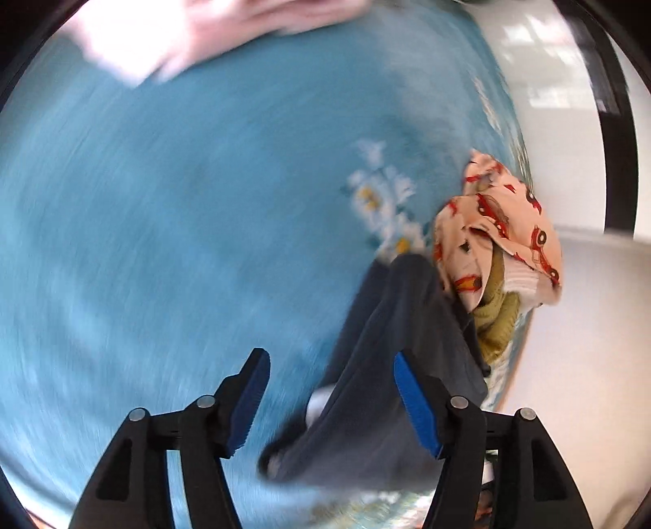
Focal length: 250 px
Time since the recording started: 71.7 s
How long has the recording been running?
71.7 s
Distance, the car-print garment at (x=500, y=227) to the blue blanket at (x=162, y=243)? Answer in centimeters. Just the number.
34.4
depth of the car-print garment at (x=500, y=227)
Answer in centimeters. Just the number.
25.5
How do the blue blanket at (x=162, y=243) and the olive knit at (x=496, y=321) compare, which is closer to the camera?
blue blanket
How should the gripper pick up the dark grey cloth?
Pinch a fold and lift gently
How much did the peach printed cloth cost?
Can't tell from the photo
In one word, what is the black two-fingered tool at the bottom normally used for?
Gripping
